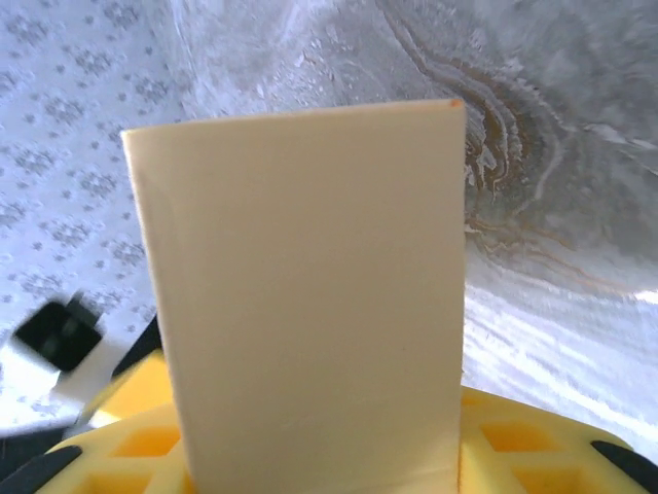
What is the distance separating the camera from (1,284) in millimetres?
575

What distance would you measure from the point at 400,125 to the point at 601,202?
0.090m

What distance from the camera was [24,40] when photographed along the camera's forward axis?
0.565m

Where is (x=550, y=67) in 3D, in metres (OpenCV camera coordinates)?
(0.060, -0.049, 0.108)

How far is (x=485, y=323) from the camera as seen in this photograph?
17.6 cm

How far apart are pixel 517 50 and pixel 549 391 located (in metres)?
0.125

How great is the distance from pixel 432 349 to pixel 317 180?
0.029 metres

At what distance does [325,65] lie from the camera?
0.208 m

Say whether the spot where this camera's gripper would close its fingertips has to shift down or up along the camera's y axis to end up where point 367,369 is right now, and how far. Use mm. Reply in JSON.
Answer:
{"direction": "up", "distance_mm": 18}

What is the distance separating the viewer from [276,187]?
0.049 meters

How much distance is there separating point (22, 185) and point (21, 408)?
12.81 inches

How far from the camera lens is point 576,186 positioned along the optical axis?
11.4cm

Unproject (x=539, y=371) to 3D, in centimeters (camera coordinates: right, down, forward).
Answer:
(8.3, 4.9, 15.8)

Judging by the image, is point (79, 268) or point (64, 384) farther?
point (79, 268)

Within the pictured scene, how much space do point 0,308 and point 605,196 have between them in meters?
0.732

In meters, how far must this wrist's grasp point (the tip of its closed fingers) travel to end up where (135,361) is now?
0.213

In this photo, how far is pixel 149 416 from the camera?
7.5 cm

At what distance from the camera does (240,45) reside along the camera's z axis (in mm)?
304

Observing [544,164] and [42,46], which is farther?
[42,46]

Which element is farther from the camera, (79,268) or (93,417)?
(79,268)

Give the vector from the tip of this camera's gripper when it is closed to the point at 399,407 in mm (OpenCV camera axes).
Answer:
(9, -12, -35)

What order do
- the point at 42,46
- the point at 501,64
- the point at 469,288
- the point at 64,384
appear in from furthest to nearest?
the point at 42,46
the point at 64,384
the point at 469,288
the point at 501,64

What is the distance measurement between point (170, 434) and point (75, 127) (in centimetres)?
66.7

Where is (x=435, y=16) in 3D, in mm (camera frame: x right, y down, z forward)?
(35, -78, 134)

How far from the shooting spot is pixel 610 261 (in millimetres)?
114

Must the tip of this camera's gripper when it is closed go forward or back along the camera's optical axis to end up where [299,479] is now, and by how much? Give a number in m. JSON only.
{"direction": "back", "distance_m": 0.035}

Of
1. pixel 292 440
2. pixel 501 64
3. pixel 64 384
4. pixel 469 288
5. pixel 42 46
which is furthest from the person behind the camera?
pixel 42 46
